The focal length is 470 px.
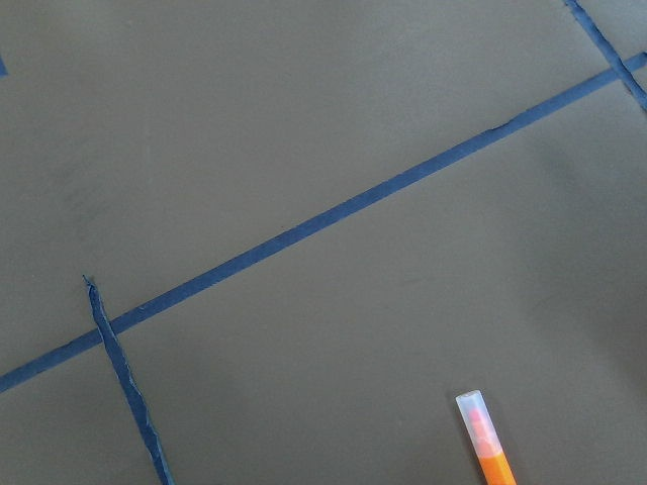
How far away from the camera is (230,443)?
0.954ft

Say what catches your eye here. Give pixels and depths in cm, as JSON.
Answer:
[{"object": "orange pen", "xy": [488, 445], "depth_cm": 28.7}]

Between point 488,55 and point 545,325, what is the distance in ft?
0.640

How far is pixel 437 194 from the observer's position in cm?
32.0

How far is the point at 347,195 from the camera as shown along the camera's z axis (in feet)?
1.054

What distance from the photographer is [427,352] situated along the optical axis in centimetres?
29.9

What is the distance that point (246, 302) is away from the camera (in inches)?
12.12

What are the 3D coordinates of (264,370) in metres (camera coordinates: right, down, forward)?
(-0.038, 0.080, 0.299)

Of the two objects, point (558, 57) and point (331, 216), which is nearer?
point (331, 216)

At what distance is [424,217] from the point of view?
0.317 meters

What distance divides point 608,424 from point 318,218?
0.222 meters

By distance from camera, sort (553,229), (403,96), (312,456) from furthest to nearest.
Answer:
1. (403,96)
2. (553,229)
3. (312,456)

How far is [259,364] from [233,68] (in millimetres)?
211

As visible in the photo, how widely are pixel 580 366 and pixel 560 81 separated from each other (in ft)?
0.650

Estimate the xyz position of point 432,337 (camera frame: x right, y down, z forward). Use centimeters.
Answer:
(6.9, 5.9, 30.1)

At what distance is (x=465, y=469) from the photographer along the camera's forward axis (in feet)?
0.936

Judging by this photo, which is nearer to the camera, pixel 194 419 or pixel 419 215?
pixel 194 419

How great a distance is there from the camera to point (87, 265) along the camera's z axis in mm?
314
